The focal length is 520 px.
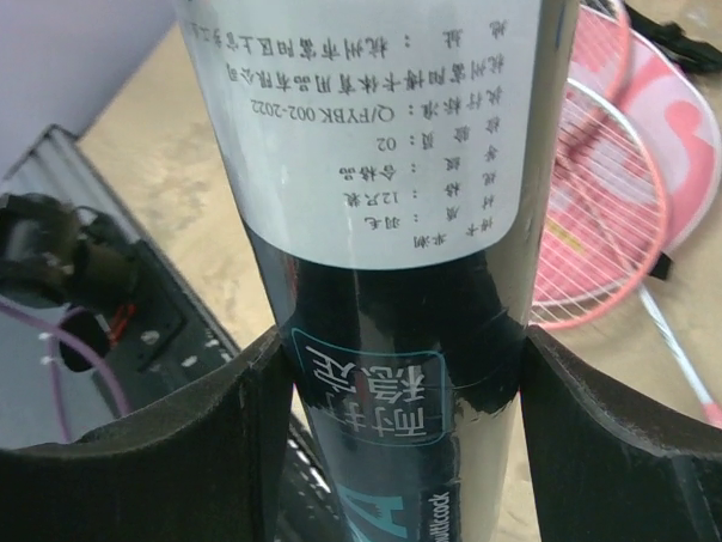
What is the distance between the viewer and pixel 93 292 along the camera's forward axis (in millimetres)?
520

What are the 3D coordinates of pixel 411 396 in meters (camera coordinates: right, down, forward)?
(0.010, 0.025, 0.101)

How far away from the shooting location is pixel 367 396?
0.10m

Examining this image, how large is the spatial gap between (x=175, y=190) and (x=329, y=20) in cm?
57.0

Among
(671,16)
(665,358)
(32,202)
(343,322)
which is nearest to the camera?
(343,322)

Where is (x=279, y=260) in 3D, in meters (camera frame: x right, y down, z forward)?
(-0.014, -0.002, 0.090)

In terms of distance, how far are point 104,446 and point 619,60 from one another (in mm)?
440

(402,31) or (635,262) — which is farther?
(635,262)

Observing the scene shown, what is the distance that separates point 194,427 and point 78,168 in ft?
2.28

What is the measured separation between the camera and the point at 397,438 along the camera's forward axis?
0.360ft

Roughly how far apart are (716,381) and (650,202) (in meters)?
0.13

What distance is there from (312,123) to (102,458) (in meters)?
0.05

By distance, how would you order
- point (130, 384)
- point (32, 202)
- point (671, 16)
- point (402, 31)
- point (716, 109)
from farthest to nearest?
point (130, 384) > point (32, 202) > point (671, 16) > point (716, 109) > point (402, 31)

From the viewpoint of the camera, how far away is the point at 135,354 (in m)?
0.53

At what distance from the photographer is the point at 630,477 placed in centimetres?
6.3

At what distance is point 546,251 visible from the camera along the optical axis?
372 millimetres

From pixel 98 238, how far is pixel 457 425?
58.1cm

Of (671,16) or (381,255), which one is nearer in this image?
(381,255)

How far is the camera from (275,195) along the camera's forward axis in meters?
0.08

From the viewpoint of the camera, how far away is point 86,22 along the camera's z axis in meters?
0.68

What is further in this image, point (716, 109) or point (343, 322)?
point (716, 109)

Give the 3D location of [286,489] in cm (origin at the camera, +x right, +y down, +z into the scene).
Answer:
(-6.0, 17.7, 42.4)

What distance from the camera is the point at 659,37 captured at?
0.39m
